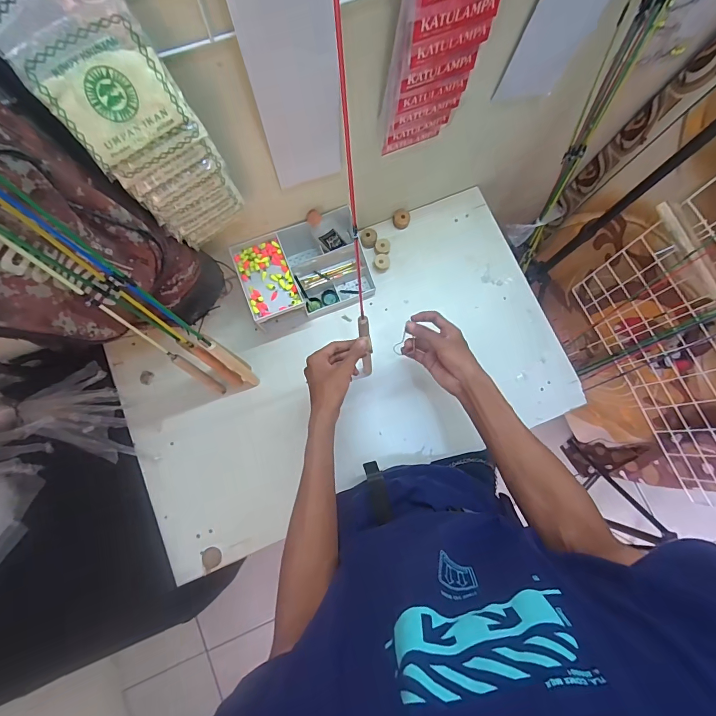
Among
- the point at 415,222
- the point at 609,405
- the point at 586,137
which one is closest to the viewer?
the point at 586,137

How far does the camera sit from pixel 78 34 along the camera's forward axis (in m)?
0.287

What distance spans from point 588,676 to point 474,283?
65.2 centimetres

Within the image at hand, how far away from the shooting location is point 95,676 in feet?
3.615

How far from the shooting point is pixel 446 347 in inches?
22.15

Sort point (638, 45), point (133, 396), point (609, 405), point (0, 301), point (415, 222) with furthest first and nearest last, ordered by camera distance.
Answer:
1. point (609, 405)
2. point (415, 222)
3. point (133, 396)
4. point (638, 45)
5. point (0, 301)

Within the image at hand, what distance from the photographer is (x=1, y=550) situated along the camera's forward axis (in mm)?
628

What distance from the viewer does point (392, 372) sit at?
728mm

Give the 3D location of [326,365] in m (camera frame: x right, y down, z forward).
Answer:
(-0.045, 0.011, 0.544)

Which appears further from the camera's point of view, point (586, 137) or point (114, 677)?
point (114, 677)

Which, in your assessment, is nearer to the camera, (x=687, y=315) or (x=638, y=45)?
(x=638, y=45)

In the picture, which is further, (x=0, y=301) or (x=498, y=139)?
(x=498, y=139)

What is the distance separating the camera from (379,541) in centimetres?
39.2

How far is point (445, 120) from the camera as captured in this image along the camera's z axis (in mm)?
552

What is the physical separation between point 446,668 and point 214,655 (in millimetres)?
1368

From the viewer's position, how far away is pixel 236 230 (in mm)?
637

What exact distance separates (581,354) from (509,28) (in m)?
0.983

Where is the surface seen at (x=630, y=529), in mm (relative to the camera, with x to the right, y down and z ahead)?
(771, 484, 1067)

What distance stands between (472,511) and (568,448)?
3.646 ft

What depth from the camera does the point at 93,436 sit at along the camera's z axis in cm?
67.0

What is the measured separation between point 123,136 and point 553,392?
74.5cm

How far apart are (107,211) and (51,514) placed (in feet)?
1.940

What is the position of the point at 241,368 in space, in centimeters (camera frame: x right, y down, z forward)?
(-20.5, 1.9, 66.6)
